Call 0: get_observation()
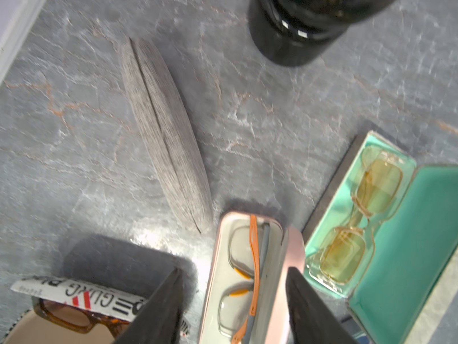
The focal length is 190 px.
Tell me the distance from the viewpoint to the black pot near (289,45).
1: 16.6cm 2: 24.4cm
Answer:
1: 16.6cm
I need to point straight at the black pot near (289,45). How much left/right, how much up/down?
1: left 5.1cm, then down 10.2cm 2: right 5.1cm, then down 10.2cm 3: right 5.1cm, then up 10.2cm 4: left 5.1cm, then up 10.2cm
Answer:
3: right 5.1cm, then up 10.2cm
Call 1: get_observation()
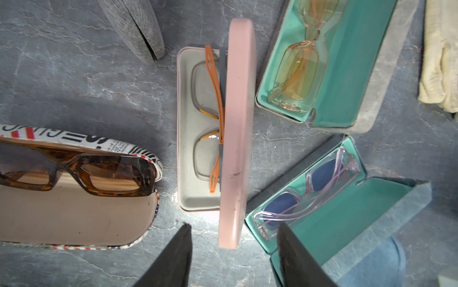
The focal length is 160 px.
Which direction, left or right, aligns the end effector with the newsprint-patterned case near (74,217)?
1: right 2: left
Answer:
2: left
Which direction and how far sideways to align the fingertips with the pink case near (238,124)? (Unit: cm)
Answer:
Right 0.5cm.
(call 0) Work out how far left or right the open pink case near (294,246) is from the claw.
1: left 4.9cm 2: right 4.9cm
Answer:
2: right 4.9cm
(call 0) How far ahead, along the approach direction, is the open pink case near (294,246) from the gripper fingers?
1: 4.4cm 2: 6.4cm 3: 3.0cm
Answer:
1: 4.4cm
